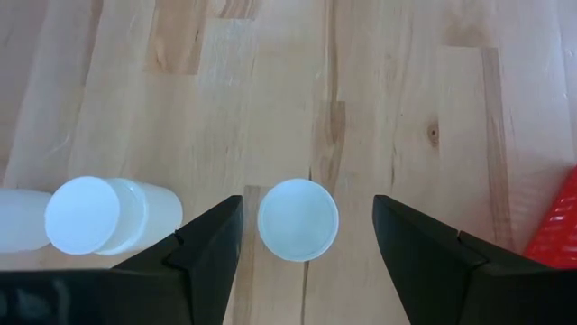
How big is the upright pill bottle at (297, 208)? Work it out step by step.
Actual size ≈ 3.5 cm
Edge pixels: (297, 179), (297, 261)
Size in the image = 261 − 179 = 82 px
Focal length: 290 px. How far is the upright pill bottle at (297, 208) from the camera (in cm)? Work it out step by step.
Distance = focal length × actual size / size in the image = 290 × 3.5 / 82 = 12.4 cm
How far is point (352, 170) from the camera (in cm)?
20.0
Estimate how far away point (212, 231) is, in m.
0.08
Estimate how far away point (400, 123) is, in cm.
20.4
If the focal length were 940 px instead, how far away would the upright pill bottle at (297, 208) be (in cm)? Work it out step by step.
Distance = focal length × actual size / size in the image = 940 × 3.5 / 82 = 40.1 cm
